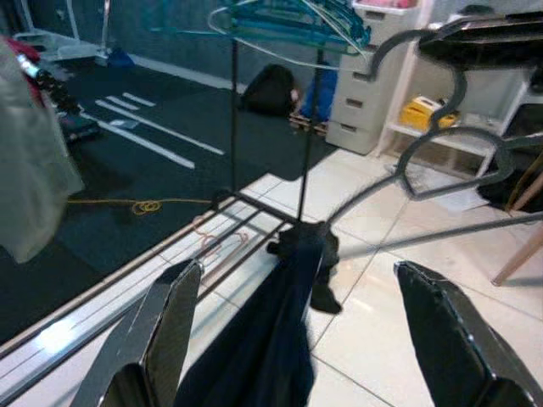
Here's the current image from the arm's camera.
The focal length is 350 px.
Looking through the camera, point x=331, y=19 is about 708 mm away.
From the camera's viewpoint, the farther of point x=486, y=387 and point x=164, y=279 is point x=164, y=279.
The photo places point x=89, y=318 at a depth of 944 mm.
As the crow flies, point x=164, y=279 to point x=70, y=348 is 963 mm.
By my estimate, point x=414, y=303 is 98 mm from the camera.
The straight-line distance between point x=89, y=318 and point x=501, y=281 is 1373 mm.
